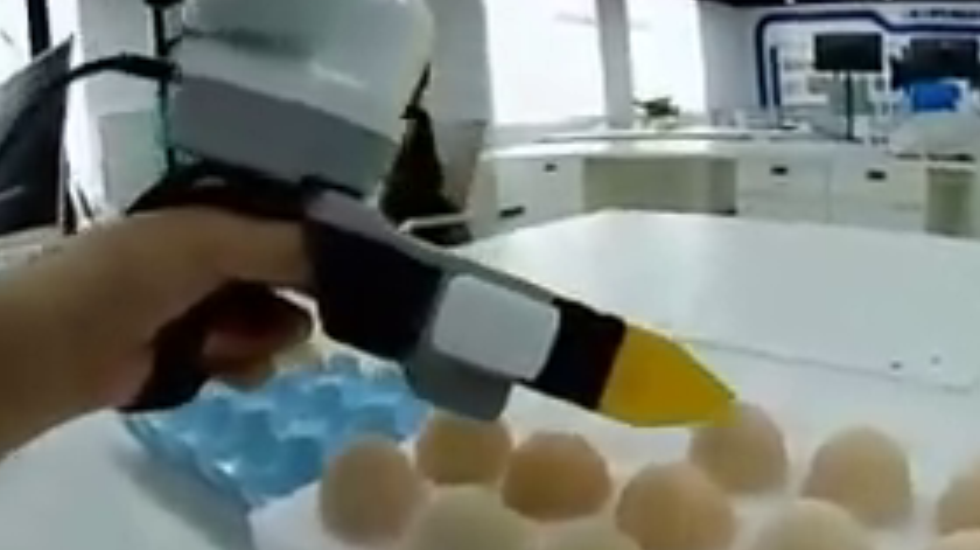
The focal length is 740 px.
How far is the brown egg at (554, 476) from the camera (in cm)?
29.5
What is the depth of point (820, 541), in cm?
21.5
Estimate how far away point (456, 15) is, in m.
4.420
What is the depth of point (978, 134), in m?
2.464
